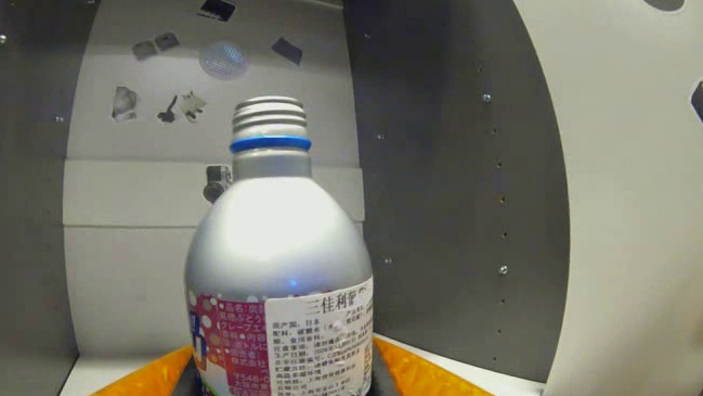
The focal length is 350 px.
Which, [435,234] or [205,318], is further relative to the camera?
[435,234]

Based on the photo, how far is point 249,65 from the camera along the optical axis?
0.388 m

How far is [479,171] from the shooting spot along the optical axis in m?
0.287

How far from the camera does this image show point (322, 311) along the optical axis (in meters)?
0.087

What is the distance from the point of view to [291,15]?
42.9 centimetres

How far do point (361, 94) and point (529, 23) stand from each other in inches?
10.65

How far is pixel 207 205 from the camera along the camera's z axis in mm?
337

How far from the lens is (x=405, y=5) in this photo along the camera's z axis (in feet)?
1.157

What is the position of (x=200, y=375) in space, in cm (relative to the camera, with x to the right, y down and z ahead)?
(-4.7, 6.9, 9.3)

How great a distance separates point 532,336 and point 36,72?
450 millimetres

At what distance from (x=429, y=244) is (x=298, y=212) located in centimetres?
26.8

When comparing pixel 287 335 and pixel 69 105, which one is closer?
pixel 287 335

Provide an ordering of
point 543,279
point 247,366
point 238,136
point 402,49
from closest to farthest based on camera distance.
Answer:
1. point 247,366
2. point 238,136
3. point 543,279
4. point 402,49

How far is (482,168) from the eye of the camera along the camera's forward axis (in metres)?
0.284

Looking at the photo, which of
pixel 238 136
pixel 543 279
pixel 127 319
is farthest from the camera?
pixel 127 319

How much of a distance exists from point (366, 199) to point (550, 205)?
0.252 m

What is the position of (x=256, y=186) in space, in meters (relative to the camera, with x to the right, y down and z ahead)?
(-0.028, -0.004, 0.100)

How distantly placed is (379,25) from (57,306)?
1.701ft

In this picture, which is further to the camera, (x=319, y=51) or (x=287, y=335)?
(x=319, y=51)

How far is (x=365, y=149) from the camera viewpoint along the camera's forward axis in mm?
443

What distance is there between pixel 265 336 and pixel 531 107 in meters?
0.253

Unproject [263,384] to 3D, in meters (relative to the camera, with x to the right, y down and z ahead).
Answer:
(-0.022, 0.060, 0.081)

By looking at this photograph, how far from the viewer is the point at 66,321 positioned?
23.0 cm
